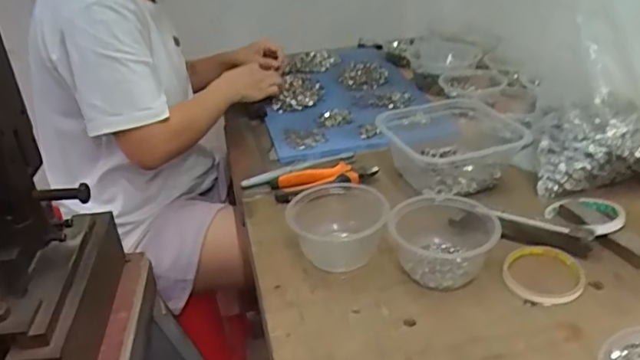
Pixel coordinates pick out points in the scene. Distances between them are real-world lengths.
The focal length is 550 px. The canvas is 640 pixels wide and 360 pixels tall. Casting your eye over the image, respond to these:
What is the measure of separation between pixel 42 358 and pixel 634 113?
74.4cm

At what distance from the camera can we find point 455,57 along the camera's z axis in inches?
41.79

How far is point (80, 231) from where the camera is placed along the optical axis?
611mm

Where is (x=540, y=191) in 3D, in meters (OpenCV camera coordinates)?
(0.291, 0.016, 0.719)

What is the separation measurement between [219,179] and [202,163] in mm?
89

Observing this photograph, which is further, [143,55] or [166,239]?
[166,239]

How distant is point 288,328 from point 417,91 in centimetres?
65.0

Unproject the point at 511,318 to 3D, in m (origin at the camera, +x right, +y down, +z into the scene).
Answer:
(0.191, 0.138, 0.543)

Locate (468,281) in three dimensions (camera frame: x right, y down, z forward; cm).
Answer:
(15.9, 10.9, 58.4)

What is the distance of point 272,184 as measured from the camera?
77.7 cm

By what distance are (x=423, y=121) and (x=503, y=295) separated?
0.351m

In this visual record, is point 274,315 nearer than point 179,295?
Yes

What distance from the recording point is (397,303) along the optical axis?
56.6cm

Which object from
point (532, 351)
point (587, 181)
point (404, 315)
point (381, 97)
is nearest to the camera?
point (532, 351)

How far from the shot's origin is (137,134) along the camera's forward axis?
2.744 feet

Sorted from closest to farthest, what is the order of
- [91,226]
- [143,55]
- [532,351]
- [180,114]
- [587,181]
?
1. [532,351]
2. [91,226]
3. [587,181]
4. [143,55]
5. [180,114]

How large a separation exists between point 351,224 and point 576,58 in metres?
0.367

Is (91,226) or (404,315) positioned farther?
(91,226)

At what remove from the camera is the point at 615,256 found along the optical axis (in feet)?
1.995

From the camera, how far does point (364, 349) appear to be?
51.1cm

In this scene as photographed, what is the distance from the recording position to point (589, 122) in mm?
718

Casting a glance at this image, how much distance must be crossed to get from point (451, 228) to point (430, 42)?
27.00 inches

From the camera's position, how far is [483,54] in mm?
1040
